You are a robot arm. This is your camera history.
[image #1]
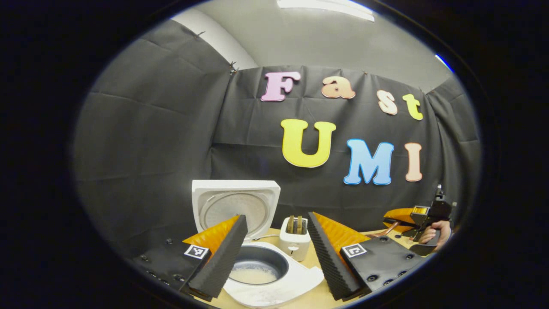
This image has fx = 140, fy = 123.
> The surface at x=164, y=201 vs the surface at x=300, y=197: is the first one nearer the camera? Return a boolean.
true
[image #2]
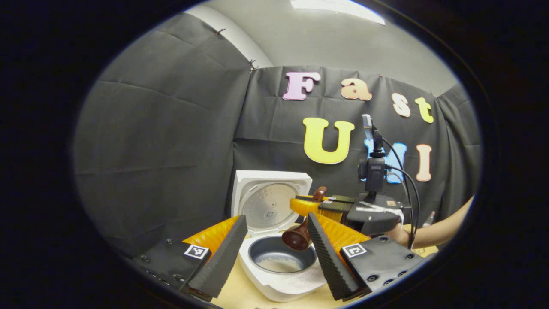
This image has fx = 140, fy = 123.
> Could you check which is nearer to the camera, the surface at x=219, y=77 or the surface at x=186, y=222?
the surface at x=186, y=222
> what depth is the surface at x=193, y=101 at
around 0.623 metres
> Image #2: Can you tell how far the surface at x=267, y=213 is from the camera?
around 0.392 metres
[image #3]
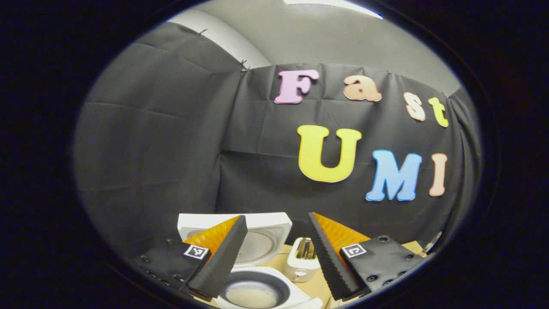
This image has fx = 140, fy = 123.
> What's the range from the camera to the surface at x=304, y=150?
around 0.743 metres
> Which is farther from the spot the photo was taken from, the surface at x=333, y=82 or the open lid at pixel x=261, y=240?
the surface at x=333, y=82
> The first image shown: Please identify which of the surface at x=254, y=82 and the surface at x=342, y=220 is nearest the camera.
the surface at x=342, y=220
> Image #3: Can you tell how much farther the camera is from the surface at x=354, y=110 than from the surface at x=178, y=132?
around 0.091 metres
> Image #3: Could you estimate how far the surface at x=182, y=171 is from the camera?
around 0.621 metres
